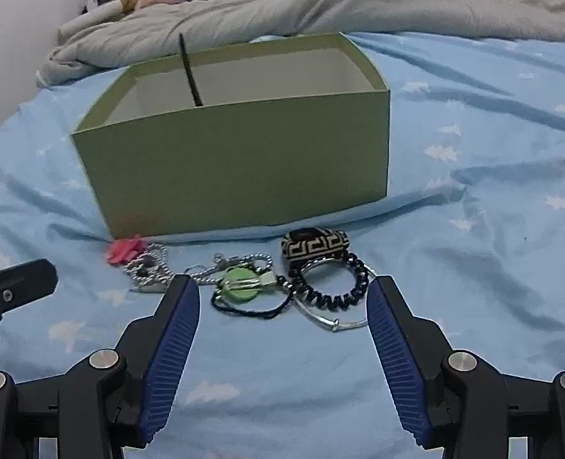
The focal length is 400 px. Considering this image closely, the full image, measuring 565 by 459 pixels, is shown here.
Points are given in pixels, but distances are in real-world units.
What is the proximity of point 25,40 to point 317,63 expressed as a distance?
1428 millimetres

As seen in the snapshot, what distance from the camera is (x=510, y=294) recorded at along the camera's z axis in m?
0.23

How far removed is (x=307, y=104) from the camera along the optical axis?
0.26m

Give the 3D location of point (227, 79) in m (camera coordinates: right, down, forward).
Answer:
(-0.061, -0.165, 0.412)

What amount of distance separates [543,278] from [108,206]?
0.34m

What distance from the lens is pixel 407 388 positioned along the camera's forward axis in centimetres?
7.9

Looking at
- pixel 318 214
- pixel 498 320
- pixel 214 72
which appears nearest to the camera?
pixel 498 320

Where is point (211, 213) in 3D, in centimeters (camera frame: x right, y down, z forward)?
(-5.7, -1.2, 31.3)

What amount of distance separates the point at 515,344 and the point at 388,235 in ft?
0.43

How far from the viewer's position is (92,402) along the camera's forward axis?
0.06 metres

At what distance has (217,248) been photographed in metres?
0.31

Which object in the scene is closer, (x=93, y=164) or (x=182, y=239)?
(x=93, y=164)

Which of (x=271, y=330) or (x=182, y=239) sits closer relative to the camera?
(x=271, y=330)

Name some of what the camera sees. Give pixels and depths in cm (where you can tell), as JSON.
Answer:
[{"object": "open green box", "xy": [236, 166], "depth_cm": 28.9}, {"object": "black coil bracelet", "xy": [339, 287]}, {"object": "silver ball chain", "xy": [149, 271]}, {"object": "black-and-gold patterned bangle", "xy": [314, 247]}]

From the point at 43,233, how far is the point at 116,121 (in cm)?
13.6

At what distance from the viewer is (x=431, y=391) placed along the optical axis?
0.07m

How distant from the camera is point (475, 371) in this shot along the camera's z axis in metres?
0.07

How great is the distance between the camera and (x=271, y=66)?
405 mm
